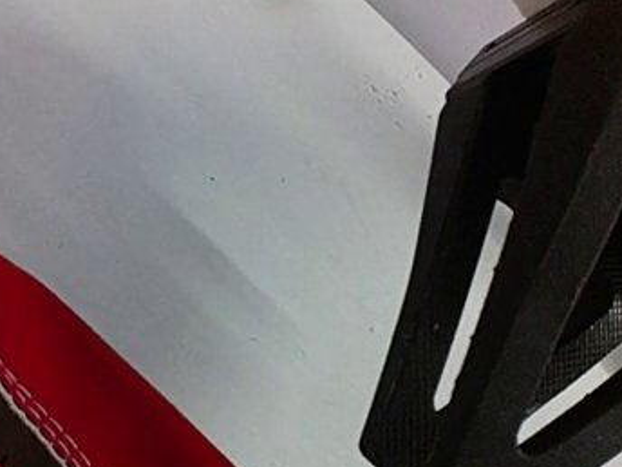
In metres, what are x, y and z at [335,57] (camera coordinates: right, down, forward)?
(0.017, -0.121, 0.412)

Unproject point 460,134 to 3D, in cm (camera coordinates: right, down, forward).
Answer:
(2.9, -1.9, 11.8)

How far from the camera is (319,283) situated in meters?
0.252

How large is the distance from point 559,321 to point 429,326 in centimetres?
2.4

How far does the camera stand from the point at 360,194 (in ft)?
1.042

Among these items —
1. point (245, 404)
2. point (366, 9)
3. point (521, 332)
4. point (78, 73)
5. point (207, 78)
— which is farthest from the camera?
point (366, 9)

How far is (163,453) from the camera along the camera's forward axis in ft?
0.367

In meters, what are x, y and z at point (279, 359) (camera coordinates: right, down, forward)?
(-0.011, 0.044, 0.212)

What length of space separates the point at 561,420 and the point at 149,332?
12.8 centimetres

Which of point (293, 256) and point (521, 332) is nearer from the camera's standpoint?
point (521, 332)

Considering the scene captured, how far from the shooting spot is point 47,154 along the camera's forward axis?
0.649 feet

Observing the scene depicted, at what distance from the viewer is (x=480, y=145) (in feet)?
0.372

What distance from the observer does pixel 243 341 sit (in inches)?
8.13

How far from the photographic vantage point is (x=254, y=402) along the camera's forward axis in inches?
7.62

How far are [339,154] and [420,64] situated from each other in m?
0.243

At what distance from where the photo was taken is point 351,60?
16.71 inches

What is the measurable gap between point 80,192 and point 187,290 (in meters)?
0.049

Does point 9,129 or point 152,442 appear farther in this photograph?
point 9,129

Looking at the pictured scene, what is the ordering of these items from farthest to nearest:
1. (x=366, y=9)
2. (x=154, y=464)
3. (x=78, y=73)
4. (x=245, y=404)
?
(x=366, y=9) > (x=78, y=73) > (x=245, y=404) > (x=154, y=464)

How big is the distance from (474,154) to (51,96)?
0.168m

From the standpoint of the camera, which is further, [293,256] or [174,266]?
[293,256]

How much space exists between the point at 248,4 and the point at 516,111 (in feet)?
0.980

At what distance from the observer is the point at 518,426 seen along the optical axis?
0.089 m
